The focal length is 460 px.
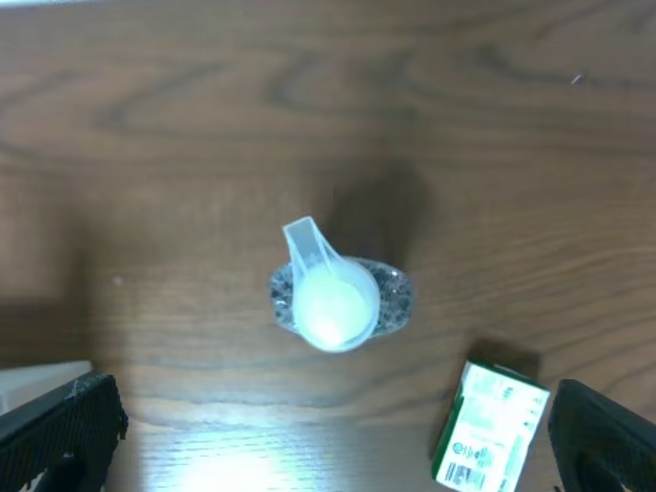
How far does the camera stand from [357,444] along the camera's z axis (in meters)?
0.342

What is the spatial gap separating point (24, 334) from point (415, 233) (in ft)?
1.037

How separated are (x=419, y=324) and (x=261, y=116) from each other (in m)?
0.202

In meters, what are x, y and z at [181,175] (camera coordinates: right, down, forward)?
(-0.115, -0.056, 0.360)

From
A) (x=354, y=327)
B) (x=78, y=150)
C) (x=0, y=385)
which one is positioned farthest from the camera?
(x=78, y=150)

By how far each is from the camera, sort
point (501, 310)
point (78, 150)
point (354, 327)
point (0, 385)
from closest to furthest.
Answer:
1. point (354, 327)
2. point (0, 385)
3. point (501, 310)
4. point (78, 150)

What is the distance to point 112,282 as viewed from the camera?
0.358m

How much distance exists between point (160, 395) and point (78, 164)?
0.194 meters

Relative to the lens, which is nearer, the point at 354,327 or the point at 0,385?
the point at 354,327

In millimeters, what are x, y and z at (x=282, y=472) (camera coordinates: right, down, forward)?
(-34, 171, 344)

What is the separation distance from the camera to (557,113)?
0.348m

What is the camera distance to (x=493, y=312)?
1.123 ft

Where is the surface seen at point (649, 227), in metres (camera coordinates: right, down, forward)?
(0.241, -0.014, 0.340)

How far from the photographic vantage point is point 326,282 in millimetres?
182

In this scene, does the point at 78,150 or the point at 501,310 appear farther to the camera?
the point at 78,150

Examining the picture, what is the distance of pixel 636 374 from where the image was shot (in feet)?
1.097

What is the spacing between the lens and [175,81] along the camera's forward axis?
36.4cm

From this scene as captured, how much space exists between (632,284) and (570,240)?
56 millimetres

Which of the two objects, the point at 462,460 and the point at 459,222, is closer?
the point at 462,460

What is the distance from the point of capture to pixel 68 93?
36.7 centimetres

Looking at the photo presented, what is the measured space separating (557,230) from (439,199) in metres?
0.092

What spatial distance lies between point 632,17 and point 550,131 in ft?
0.362

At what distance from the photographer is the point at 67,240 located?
0.361 metres
